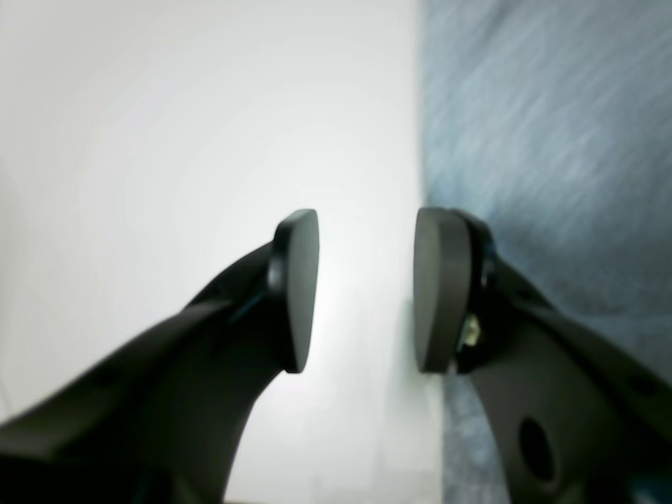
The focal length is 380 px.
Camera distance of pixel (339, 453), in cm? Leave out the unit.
22.6
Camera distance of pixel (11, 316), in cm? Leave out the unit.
29.6
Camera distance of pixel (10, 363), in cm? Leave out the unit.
29.5
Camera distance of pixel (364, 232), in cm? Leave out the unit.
23.0
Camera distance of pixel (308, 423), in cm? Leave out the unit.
23.3
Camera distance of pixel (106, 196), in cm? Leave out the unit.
28.0
